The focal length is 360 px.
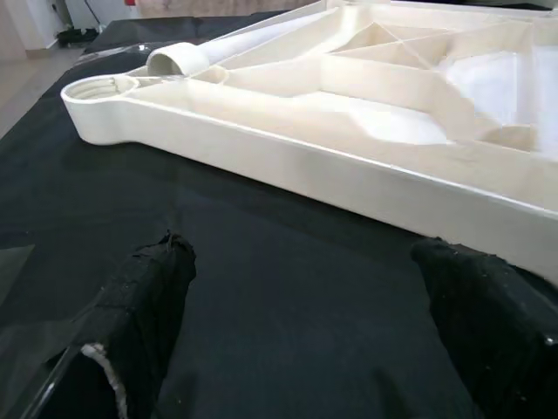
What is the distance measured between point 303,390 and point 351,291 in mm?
53

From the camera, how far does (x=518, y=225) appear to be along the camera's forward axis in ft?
0.510

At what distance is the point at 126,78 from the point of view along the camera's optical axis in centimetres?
28.0

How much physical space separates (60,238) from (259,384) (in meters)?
0.141

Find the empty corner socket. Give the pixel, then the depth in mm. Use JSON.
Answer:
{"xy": [96, 88], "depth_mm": 279}

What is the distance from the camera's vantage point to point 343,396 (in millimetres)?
137

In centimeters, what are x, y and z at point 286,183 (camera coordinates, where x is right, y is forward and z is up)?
(0.3, 21.8, 1.6)

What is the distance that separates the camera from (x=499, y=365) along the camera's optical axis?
67 millimetres

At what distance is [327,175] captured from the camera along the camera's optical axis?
196 millimetres

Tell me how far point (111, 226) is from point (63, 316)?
0.060m

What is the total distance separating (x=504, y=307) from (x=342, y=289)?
0.361 feet

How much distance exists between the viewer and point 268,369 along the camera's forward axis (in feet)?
0.476

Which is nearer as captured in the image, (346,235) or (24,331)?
(24,331)

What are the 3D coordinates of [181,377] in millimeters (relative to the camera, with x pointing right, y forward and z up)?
(-40, 142, -67)

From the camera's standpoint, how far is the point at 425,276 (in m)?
0.098

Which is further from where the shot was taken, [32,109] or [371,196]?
[32,109]

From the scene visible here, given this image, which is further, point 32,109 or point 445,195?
point 32,109

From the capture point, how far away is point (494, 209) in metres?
0.157
